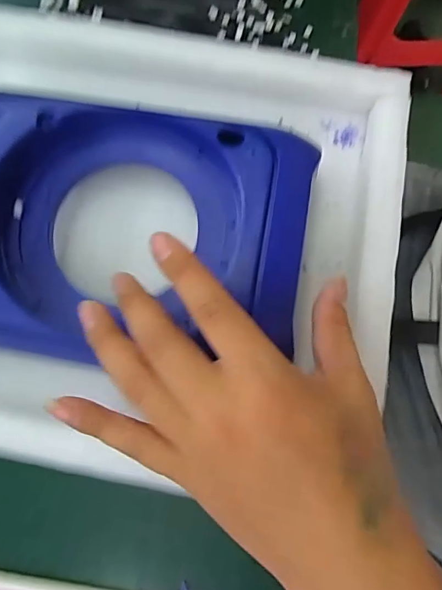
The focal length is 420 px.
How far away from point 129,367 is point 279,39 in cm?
30.0

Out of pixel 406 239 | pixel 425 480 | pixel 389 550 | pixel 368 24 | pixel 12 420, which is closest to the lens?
pixel 389 550

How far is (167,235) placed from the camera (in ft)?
0.661

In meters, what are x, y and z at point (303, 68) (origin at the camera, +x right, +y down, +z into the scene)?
(0.057, -0.157, 0.286)

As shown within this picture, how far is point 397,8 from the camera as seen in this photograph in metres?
0.911

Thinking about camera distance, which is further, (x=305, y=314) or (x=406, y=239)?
(x=406, y=239)

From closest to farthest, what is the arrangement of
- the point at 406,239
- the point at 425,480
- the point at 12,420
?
the point at 12,420, the point at 425,480, the point at 406,239

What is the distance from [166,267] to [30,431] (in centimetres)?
13.8

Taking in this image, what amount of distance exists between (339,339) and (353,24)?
279 millimetres

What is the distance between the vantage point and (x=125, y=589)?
271mm

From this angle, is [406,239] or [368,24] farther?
[368,24]

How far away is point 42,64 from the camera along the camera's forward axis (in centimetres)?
31.6

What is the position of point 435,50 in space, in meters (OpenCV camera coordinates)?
(0.520, -0.594, 1.009)

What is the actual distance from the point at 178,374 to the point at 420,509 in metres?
0.306

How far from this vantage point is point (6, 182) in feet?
0.861

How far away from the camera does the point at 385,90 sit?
0.923 feet

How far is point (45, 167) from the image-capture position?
0.884ft

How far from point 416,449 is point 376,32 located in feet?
3.137

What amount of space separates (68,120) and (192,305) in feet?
0.513

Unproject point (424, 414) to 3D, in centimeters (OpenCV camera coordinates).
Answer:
(18.4, 10.7, 39.9)

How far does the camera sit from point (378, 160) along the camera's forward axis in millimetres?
282

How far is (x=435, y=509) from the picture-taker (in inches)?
15.07

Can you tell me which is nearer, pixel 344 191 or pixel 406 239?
pixel 344 191
